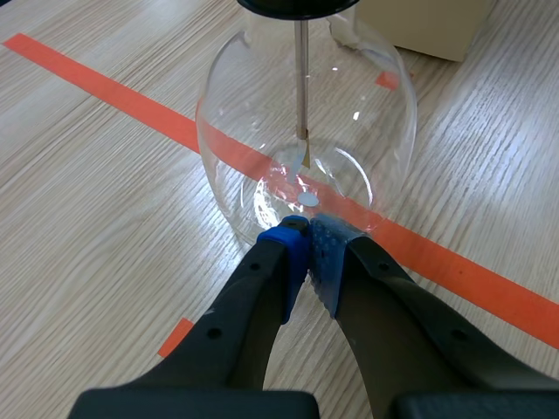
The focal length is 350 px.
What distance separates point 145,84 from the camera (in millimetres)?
263

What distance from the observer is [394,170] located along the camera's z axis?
19.9 cm

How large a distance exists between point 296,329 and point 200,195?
9.8cm

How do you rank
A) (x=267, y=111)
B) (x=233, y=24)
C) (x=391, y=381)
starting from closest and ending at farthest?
(x=391, y=381) < (x=267, y=111) < (x=233, y=24)

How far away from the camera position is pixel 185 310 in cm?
17.3

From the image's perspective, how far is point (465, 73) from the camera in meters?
0.23

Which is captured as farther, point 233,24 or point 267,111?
point 233,24

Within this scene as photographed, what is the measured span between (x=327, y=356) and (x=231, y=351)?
10.6 centimetres

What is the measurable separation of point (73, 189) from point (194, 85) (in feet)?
0.37

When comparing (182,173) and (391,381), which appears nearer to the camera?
(391,381)

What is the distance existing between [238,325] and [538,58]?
0.28 m

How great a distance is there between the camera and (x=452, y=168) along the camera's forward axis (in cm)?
19.9

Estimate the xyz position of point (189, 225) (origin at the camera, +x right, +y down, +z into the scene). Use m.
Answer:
(-0.053, 0.005, 0.197)

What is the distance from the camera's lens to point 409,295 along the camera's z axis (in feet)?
0.25

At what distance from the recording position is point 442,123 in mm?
216

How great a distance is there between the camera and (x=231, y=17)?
295 mm

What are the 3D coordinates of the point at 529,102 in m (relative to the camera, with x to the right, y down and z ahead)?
(0.158, -0.073, 0.217)
